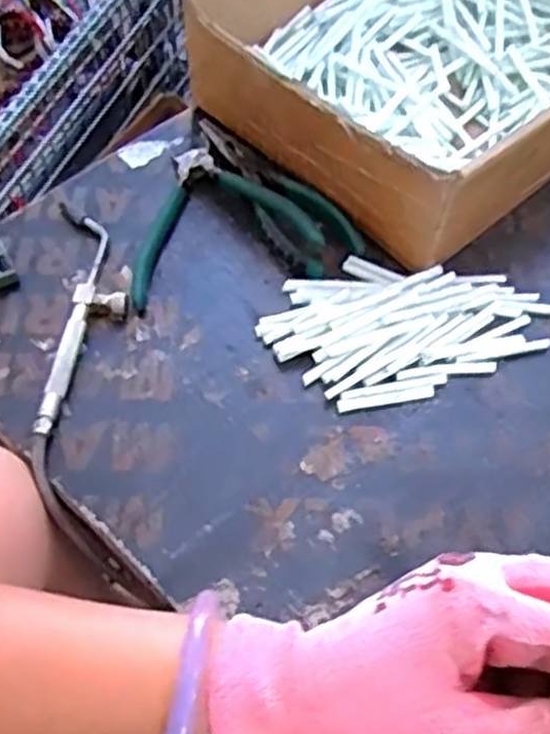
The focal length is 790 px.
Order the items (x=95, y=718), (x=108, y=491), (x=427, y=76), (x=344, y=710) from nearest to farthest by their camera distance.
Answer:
(x=344, y=710), (x=95, y=718), (x=108, y=491), (x=427, y=76)

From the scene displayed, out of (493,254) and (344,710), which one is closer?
(344,710)

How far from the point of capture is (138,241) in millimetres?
528

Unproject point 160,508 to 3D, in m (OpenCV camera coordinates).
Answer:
(-0.062, 0.077, 0.428)

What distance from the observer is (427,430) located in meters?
0.462

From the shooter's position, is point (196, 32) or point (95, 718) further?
point (196, 32)

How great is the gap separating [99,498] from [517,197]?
341mm

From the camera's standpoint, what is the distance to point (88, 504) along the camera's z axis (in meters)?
0.428

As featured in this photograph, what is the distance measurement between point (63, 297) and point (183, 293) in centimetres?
7.6

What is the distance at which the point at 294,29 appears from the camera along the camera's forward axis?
607 mm

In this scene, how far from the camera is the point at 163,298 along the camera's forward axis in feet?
1.663

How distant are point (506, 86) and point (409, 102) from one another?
9.7 centimetres

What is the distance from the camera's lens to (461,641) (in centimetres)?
24.8

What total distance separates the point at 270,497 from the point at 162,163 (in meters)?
0.265

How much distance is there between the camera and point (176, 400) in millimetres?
469

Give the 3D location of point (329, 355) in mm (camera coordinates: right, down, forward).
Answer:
(33, -7, 475)

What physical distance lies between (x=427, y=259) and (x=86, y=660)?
326 millimetres

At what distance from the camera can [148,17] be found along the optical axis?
3.588ft

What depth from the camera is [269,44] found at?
1.956ft

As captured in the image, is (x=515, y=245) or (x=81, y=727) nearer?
(x=81, y=727)

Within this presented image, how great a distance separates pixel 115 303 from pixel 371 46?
0.955ft

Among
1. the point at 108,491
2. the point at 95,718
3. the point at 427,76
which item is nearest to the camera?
the point at 95,718

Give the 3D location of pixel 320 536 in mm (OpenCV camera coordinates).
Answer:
(25, 92, 424)
